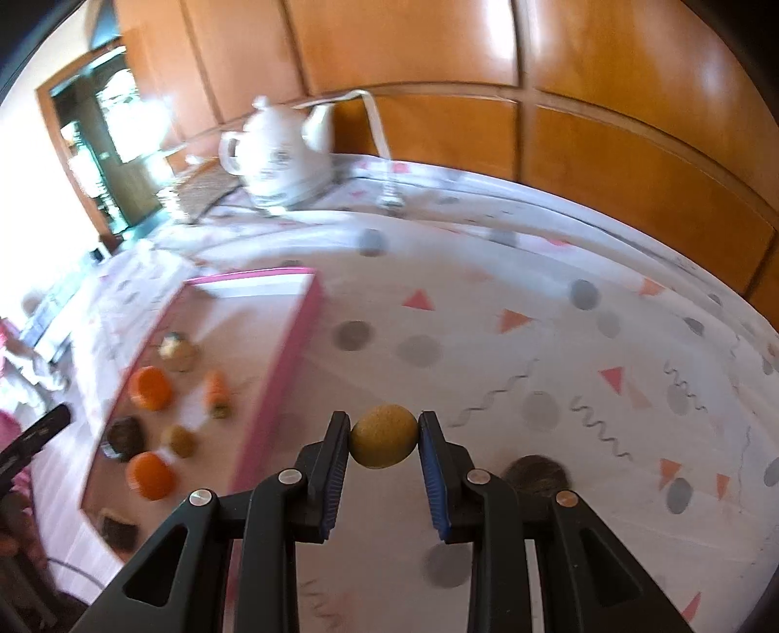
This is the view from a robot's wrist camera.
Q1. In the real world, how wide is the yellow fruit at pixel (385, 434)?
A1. about 2.7 cm

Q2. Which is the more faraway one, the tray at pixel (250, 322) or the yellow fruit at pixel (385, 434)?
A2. the tray

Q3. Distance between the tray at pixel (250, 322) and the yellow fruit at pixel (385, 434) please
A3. about 21.3 cm

